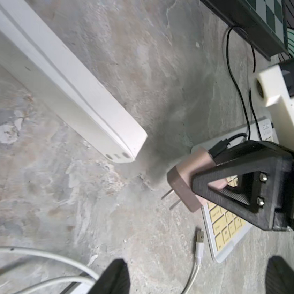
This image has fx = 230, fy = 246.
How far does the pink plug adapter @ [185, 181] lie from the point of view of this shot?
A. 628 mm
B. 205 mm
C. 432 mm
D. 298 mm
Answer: B
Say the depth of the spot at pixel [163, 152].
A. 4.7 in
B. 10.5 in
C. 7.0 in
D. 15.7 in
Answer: B
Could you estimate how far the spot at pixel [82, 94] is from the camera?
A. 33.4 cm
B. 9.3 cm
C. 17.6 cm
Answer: C
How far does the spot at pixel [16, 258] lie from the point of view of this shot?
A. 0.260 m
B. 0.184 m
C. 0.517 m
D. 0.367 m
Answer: B
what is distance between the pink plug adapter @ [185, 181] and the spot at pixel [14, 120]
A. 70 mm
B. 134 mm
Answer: B
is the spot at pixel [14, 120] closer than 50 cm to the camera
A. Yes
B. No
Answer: A
